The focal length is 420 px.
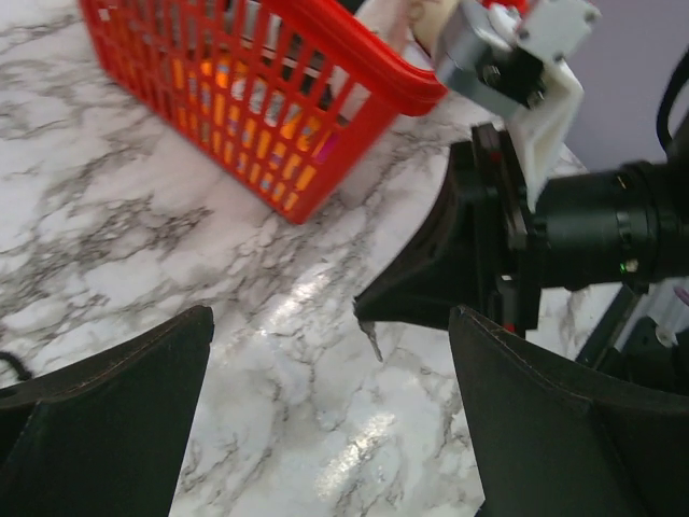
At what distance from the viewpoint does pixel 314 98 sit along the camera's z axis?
0.273 m

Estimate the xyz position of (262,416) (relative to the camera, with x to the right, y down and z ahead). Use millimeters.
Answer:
(-71, 127, 350)

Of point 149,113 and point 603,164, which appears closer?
point 149,113

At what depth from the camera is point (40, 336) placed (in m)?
0.314

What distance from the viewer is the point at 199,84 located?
0.330m

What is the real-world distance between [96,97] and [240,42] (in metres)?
0.221

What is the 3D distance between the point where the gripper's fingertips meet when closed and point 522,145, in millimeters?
103

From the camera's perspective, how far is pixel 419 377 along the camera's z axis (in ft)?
1.378

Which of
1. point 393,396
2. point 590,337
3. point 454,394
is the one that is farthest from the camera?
point 590,337

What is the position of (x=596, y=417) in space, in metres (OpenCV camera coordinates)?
(0.037, 0.023, 0.062)

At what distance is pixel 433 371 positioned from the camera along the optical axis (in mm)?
429

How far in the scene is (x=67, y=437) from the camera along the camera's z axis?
0.074m

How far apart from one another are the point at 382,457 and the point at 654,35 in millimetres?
649

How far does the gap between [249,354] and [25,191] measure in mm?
233

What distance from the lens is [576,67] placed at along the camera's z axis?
650mm

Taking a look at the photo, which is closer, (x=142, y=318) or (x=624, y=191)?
(x=624, y=191)

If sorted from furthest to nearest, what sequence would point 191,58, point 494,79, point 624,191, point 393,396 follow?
point 393,396, point 191,58, point 624,191, point 494,79

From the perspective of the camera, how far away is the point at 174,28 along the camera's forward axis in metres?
0.306

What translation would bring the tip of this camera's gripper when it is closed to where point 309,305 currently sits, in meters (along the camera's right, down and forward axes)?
(-0.030, 0.021, 0.257)

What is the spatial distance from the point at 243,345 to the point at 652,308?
57.9 centimetres

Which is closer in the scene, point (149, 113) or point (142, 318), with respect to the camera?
point (142, 318)

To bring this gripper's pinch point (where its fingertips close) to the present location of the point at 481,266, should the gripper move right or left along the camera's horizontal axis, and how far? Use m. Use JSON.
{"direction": "right", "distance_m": 0.070}

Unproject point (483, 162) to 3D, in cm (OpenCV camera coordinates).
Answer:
(6.2, -4.6, 19.1)

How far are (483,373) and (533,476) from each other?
32 mm

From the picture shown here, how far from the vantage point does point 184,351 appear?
0.125 m

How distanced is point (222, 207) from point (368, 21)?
0.218 meters

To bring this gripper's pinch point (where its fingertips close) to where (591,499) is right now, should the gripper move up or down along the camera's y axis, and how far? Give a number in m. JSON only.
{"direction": "down", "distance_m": 0.019}
